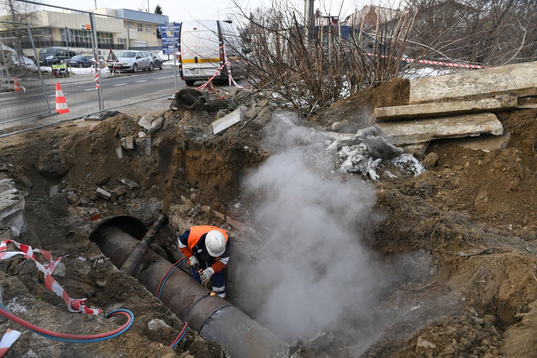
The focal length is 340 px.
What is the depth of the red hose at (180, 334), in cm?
301.2
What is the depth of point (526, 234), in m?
3.260
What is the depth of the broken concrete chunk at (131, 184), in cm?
618.8
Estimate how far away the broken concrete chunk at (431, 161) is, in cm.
439.5
